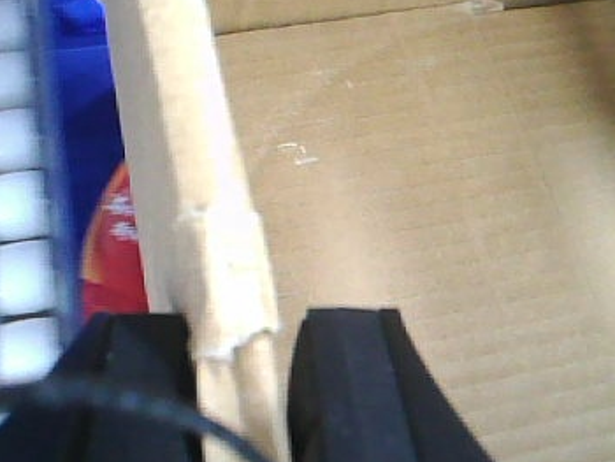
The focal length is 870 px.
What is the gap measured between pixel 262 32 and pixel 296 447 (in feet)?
0.901

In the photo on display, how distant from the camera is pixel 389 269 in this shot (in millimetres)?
323

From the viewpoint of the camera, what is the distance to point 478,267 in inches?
12.96

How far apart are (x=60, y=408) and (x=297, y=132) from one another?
0.847 feet

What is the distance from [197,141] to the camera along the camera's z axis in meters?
0.103

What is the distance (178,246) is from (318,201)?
228 millimetres

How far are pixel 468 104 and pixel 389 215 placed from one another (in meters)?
0.062

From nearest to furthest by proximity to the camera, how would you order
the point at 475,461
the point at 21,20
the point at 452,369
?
the point at 475,461 → the point at 452,369 → the point at 21,20

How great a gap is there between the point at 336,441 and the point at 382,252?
0.238 meters

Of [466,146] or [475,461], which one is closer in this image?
[475,461]

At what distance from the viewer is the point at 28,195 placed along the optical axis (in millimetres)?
399

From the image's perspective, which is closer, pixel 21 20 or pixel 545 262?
pixel 545 262

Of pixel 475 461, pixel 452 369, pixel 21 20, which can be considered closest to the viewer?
pixel 475 461

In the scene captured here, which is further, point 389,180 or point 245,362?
point 389,180

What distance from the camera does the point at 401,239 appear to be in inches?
12.91

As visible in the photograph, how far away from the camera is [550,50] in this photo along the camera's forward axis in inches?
14.64

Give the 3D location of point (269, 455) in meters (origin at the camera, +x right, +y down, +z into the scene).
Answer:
(-0.004, 0.023, 0.092)

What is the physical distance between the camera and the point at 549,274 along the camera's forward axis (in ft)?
1.095

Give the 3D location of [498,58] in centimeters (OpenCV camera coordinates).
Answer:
(7.9, -7.2, 36.6)

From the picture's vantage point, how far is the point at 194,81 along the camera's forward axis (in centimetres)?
10.6

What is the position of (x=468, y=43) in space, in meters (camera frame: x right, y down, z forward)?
(0.068, -0.079, 0.366)

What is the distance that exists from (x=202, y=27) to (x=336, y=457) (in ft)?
0.182

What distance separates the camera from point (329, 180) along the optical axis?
1.088 feet
